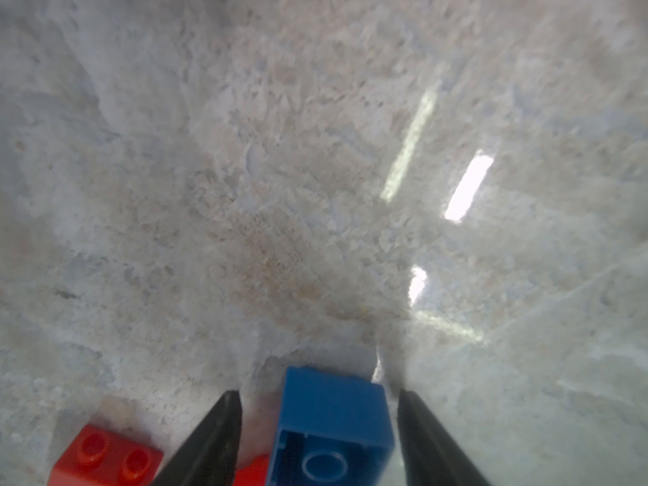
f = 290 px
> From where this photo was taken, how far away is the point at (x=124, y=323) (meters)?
0.091 meters from the camera.
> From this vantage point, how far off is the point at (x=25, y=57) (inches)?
Close to 2.5 inches.
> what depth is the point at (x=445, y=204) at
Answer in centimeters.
Its depth is about 7.6 centimeters.
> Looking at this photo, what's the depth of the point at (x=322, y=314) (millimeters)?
I'd say 89 millimeters.
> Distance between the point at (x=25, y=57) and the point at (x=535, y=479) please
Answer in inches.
About 8.1 inches.
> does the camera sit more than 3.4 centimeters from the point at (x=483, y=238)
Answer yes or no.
Yes.
